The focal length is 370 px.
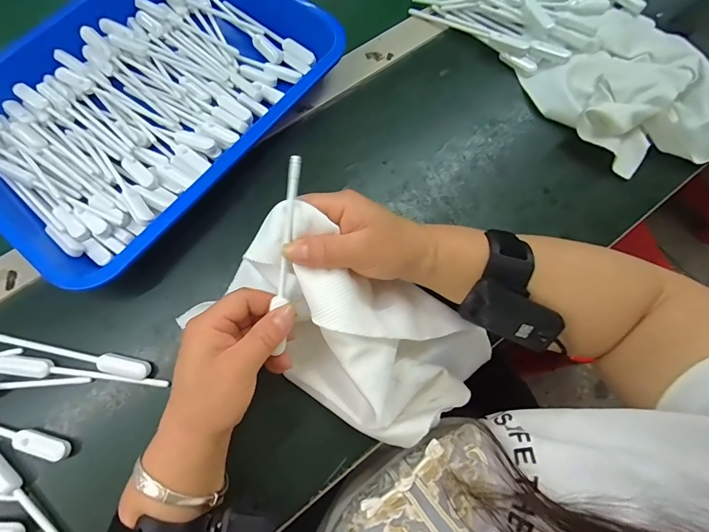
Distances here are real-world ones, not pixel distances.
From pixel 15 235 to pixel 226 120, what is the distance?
210 millimetres

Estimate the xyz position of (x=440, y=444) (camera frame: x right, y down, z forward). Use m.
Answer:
(0.065, 0.138, 0.307)

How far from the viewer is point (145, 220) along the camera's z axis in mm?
306

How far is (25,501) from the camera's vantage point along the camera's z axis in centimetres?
27.8

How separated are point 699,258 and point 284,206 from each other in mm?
1439

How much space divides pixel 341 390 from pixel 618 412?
0.18m

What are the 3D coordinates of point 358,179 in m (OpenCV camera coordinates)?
(0.003, -0.091, 0.384)

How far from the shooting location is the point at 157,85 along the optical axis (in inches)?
14.44

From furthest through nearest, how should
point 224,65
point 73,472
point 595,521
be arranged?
point 224,65 > point 73,472 > point 595,521

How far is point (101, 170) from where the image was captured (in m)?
0.33

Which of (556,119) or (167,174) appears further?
(556,119)

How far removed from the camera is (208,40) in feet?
1.28

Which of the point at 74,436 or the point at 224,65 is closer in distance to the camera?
the point at 74,436

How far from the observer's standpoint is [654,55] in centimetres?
43.2

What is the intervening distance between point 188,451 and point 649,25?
637mm

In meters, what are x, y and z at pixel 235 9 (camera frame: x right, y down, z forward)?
(-0.143, -0.307, 0.414)

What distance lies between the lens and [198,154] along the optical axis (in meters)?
0.34

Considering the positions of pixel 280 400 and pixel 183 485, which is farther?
pixel 280 400

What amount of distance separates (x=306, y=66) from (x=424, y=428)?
37.3 cm

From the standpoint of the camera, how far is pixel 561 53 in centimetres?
41.6

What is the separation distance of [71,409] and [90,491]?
66mm

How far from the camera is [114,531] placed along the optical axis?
22.9 centimetres

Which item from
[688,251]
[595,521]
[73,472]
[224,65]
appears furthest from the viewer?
[688,251]
